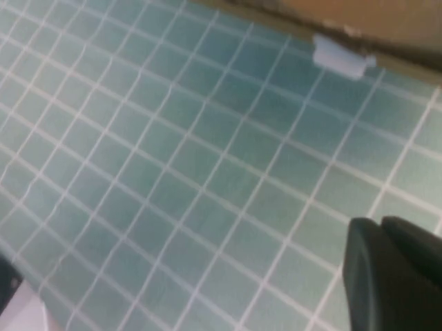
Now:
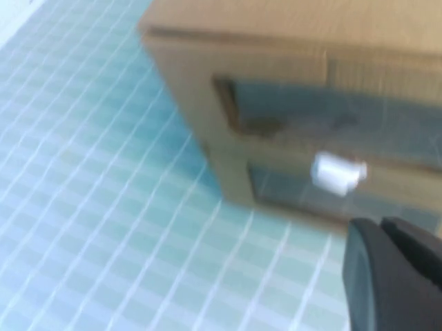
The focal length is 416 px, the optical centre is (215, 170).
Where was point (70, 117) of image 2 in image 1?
out of view
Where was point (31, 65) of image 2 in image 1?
out of view
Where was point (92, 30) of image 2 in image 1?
out of view
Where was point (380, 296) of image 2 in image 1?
on the gripper
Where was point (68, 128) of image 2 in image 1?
out of view
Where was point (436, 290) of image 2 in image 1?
on the gripper
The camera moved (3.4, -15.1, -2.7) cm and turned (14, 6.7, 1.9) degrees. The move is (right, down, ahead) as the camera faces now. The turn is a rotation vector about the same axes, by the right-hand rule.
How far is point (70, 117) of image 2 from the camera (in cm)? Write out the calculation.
Same point in image 1: out of view, so can't triangulate
Depth by eye ≈ 67.8 cm
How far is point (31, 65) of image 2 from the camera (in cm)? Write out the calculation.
Same point in image 1: out of view, so can't triangulate
Depth by eye ≈ 78.8 cm
